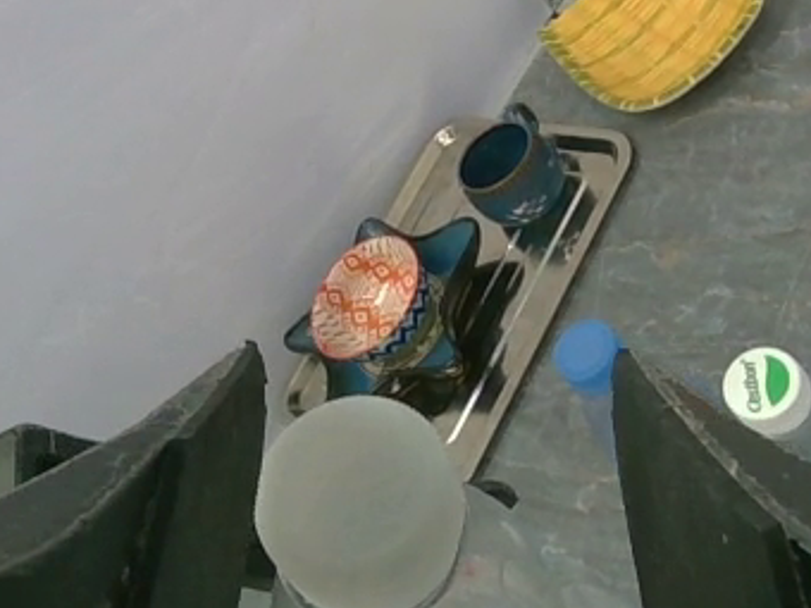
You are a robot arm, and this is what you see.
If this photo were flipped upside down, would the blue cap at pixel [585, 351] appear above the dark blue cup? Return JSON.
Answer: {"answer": "yes"}
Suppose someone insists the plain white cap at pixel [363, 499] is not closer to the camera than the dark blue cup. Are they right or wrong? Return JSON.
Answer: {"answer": "wrong"}
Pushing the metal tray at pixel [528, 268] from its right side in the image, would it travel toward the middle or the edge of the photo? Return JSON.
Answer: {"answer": "the middle"}
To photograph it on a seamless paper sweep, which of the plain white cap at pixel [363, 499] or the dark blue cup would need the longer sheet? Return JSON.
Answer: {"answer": "the dark blue cup"}
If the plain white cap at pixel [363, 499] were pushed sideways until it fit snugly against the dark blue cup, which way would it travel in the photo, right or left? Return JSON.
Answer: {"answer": "right"}
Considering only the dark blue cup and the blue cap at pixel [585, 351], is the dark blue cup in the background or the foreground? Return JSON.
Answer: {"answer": "the background"}
